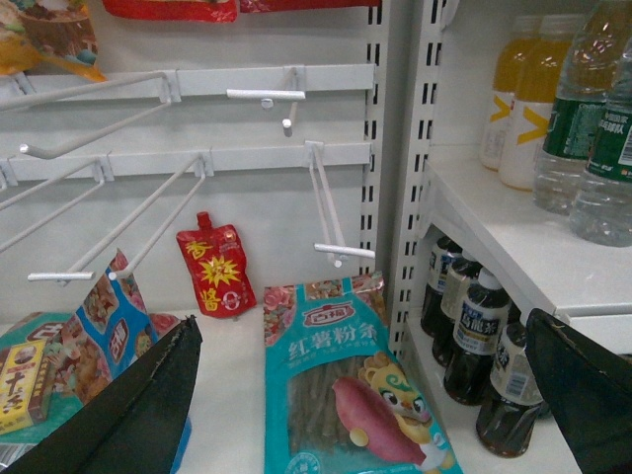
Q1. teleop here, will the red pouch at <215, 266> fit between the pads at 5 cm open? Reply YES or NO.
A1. NO

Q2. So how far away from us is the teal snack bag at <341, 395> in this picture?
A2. about 45.6 cm

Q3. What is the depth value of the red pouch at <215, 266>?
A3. about 61.6 cm

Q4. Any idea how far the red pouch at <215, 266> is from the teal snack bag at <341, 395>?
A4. about 28.5 cm

